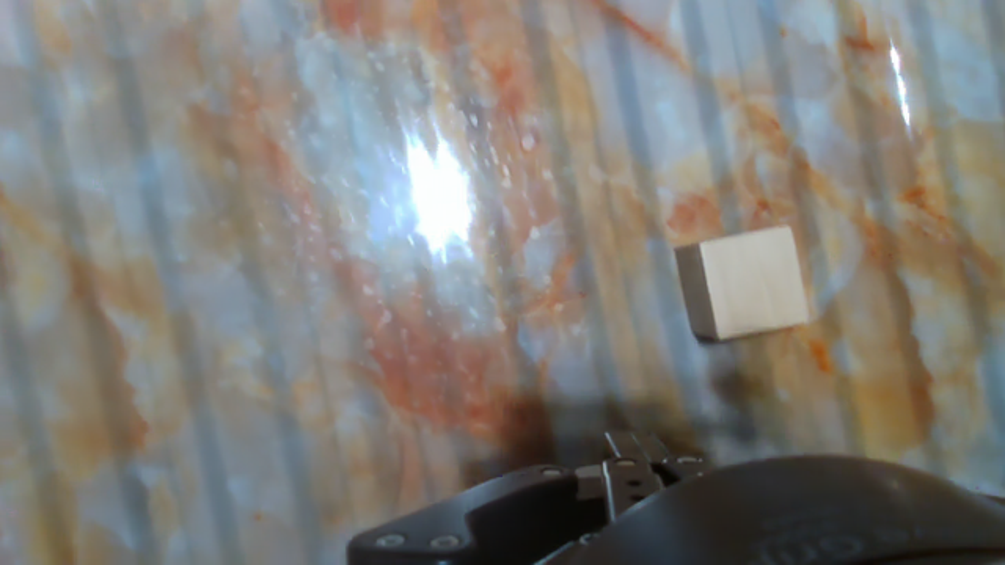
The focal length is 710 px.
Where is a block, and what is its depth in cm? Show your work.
Position in the image: (741, 277)
Opposite edges: (684, 296), (799, 273)
Apparent size = sqrt((799 - 684)^2 + (296 - 273)^2) = 117 px
Real size ≈ 6.2 cm
Depth = focal length * real size / apparent size = 710 * 6.2 / 117 = 37.6 cm
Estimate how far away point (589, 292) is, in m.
0.409
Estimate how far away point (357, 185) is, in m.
0.400
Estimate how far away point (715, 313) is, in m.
0.365
